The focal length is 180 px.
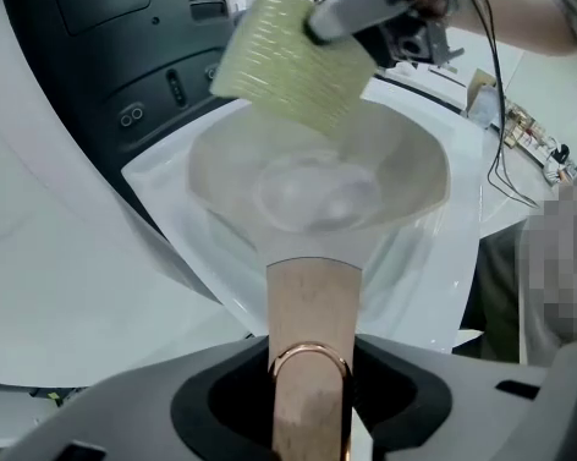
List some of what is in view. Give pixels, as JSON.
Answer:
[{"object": "scrubber", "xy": [289, 53]}]

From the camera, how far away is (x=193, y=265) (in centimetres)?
17.4

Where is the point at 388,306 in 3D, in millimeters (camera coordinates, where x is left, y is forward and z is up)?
(-97, 155, -74)

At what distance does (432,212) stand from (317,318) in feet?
0.756

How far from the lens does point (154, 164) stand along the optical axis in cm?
26.0

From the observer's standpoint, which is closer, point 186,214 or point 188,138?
point 186,214

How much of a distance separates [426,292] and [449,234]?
0.095 metres

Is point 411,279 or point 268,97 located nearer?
point 268,97

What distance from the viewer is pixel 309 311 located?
0.086 m

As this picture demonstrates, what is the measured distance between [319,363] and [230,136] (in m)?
0.287

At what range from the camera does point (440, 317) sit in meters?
0.138

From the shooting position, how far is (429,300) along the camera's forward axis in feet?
0.490

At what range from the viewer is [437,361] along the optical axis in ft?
0.179

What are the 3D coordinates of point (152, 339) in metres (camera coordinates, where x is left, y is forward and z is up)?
(0.191, 0.201, -0.143)

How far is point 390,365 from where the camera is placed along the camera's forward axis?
0.203 ft

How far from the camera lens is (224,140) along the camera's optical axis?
0.815ft

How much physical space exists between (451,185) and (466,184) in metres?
0.040

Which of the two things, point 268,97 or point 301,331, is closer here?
point 301,331
